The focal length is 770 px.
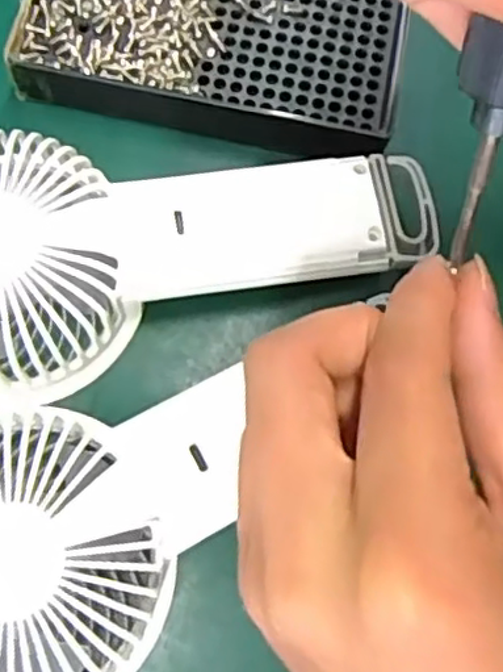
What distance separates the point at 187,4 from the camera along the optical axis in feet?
0.903

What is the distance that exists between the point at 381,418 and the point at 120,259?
0.106m

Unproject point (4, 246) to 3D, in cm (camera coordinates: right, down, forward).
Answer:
(-7.5, -2.7, 22.5)

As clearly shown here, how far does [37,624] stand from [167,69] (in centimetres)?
18.4

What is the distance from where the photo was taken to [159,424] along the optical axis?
0.229m

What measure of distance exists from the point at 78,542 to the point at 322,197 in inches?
5.05

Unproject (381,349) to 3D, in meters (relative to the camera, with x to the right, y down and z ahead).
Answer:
(0.029, 0.003, 0.177)

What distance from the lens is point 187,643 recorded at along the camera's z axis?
0.798 feet

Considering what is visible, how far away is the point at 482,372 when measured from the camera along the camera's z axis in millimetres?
190

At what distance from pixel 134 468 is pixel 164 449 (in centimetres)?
1.0

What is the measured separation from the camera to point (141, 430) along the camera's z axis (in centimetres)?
22.7

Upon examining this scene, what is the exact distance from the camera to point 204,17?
275 mm

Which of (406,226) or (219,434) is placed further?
(406,226)

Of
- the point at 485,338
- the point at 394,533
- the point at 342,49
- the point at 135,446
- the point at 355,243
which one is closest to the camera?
the point at 394,533

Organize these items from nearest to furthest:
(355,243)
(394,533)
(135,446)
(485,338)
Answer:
1. (394,533)
2. (485,338)
3. (135,446)
4. (355,243)

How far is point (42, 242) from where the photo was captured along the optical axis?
0.226 meters

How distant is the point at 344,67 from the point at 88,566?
0.624 feet

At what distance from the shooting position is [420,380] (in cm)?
16.8

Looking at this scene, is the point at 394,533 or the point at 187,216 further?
the point at 187,216

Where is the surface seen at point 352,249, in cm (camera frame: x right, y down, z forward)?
(3.2, -2.8, 24.7)

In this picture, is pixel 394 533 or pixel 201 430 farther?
pixel 201 430

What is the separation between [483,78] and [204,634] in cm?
18.0

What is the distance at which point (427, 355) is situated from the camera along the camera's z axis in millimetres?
173
